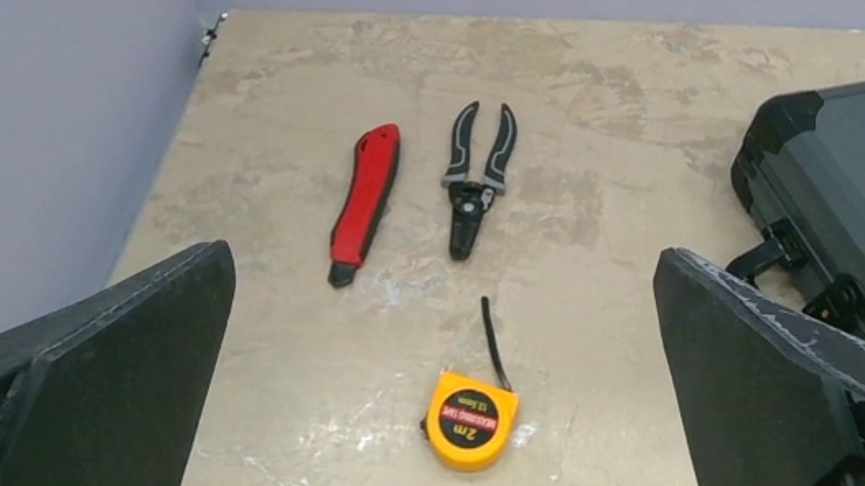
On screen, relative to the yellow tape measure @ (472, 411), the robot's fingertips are higher.
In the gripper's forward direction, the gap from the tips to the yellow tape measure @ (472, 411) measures 10.4 centimetres.
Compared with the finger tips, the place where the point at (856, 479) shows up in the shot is lower.
